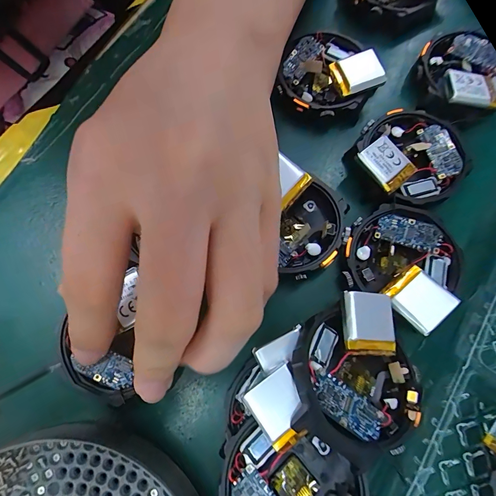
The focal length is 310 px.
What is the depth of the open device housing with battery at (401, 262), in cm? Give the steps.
Endpoints: (423, 209), (424, 336)
Actual span ≈ 5.4 cm
Apparent span = √((424 − 423)² + (336 − 209)²) = 127 px
Distance = focal length × actual span ÷ apparent span = 310 × 5.4 ÷ 127 = 13.2 cm
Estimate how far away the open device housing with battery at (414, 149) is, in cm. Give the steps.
Endpoints: (351, 154), (465, 154)
Actual span ≈ 5.4 cm
Apparent span = 465 − 351 = 114 px
Distance = focal length × actual span ÷ apparent span = 310 × 5.4 ÷ 114 = 14.7 cm
